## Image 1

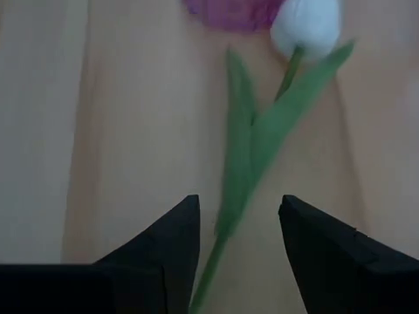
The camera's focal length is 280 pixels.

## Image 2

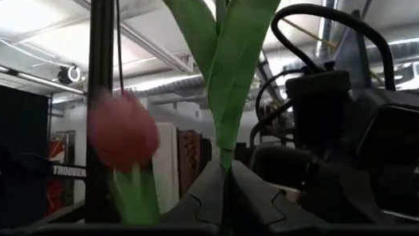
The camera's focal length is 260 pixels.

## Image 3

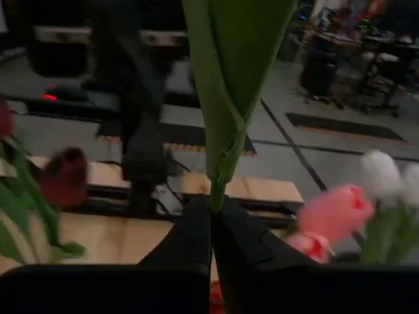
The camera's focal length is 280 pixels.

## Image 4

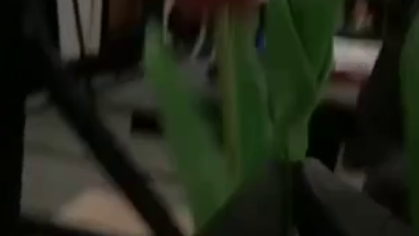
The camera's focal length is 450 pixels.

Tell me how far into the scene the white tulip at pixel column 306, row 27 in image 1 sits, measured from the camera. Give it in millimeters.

Approximately 136 millimeters.

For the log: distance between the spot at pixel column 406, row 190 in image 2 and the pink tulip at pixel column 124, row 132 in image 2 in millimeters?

They're about 192 millimeters apart.

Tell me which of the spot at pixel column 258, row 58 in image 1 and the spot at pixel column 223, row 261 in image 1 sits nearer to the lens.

The spot at pixel column 223, row 261 in image 1 is closest.

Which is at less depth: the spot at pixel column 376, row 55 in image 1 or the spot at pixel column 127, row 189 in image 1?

Closer: the spot at pixel column 127, row 189 in image 1

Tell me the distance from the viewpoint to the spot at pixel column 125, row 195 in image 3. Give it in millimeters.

It's 592 millimeters away.

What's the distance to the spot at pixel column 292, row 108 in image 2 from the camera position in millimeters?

I'd estimate 267 millimeters.

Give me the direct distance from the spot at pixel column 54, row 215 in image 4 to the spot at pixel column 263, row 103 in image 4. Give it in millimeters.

I get 443 millimeters.

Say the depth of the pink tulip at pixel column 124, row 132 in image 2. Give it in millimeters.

I'd say 143 millimeters.

